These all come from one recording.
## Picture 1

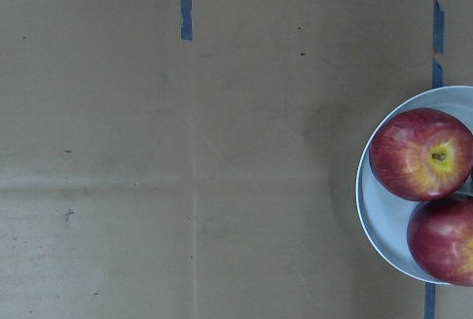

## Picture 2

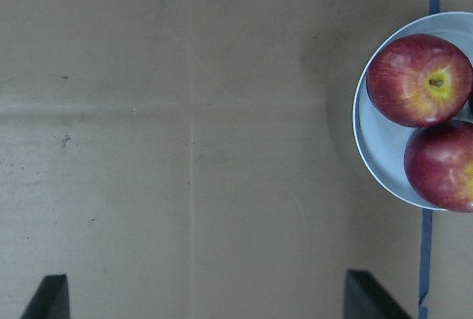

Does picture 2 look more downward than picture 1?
yes
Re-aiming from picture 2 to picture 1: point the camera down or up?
up
